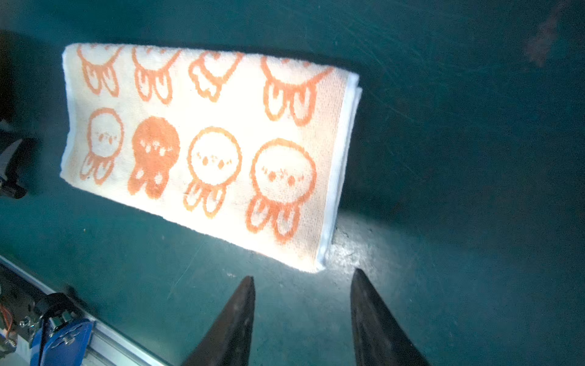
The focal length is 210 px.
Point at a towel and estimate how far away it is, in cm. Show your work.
Location: (208, 138)
Edge pixels: (181, 224), (216, 51)
Size in the image = √((216 − 181)² + (224 − 51)²) = 177 px
Physical size ≈ 12.9 cm
Distance from the camera = focal length × physical size / size in the image = 210 × 12.9 / 177 = 15.3 cm
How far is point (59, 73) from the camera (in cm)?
22.2
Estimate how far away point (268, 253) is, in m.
0.146
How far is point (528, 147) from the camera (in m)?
0.117
